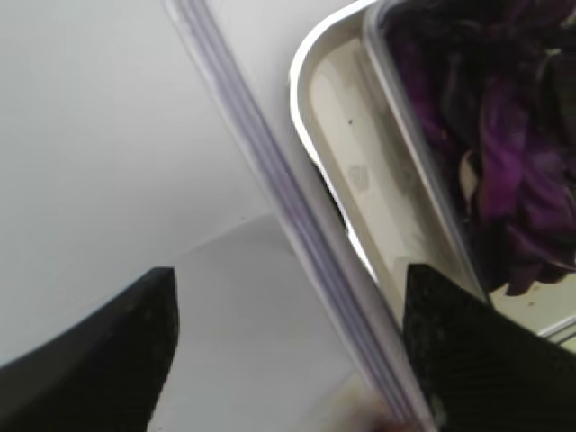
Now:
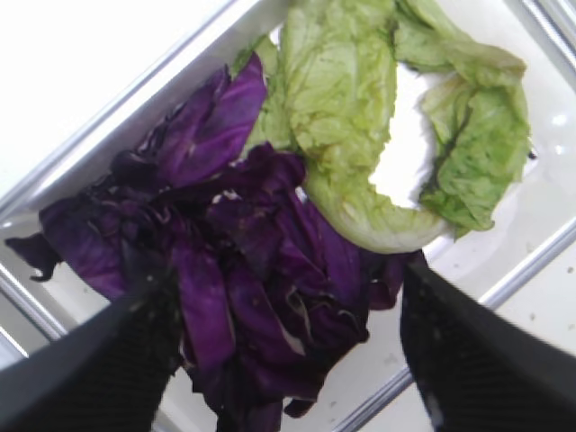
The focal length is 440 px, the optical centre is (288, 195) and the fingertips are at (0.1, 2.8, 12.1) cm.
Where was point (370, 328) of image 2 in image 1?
out of view
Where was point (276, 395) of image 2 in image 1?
[536, 259]
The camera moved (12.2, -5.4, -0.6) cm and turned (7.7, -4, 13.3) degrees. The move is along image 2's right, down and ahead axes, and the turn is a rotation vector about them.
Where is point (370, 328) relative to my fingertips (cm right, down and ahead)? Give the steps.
Match in image 1: out of view, so can't triangulate
Depth ~ 19.9 cm
Right of the camera = (x - centre x) * depth / focal length = (370 - 288) * 19.9 / 440 = 3.7 cm
Down from the camera = (y - centre y) * depth / focal length = (328 - 195) * 19.9 / 440 = 6.0 cm
From the fingertips = (right, down, depth) - fingertips = (3.7, 6.0, 19.9) - (0.1, 2.8, 12.1) = (3.6, 3.2, 7.8) cm
Between the fingers? no
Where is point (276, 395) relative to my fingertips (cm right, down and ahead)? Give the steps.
Match in image 1: (536, 259)
Lens distortion: small
Without the rotation = (536, 259) rotated by (-7.7, 4, -13.3) degrees = (600, 257)
Shift in x = 600 - 276 = 324 px
Pixels from centre = 600 - 288 = 312 px
Depth = (focal length * move right - pixels from centre * move ahead) / shift = (440 * 12.2 - 312 * (-0.6)) / 324 = (5368 - (-187.2)) / 324 = 5555.2 / 324 = 17.1 cm
Right of the camera = (x - centre x) * depth / focal length = (276 - 288) * 17.1 / 440 = -0.5 cm
Down from the camera = (y - centre y) * depth / focal length = (395 - 195) * 17.1 / 440 = 7.8 cm
From the fingertips = (right, down, depth) - fingertips = (-0.5, 7.8, 17.1) - (0.1, 2.8, 12.1) = (-0.6, 5.0, 5.0) cm
Between the fingers? no
